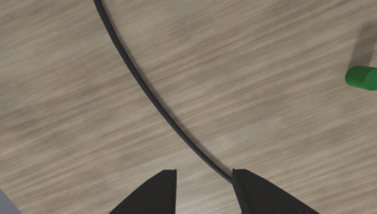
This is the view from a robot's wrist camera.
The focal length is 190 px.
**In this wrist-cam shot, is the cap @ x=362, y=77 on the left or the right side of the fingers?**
Right.

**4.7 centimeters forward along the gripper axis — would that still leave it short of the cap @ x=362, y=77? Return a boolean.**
True

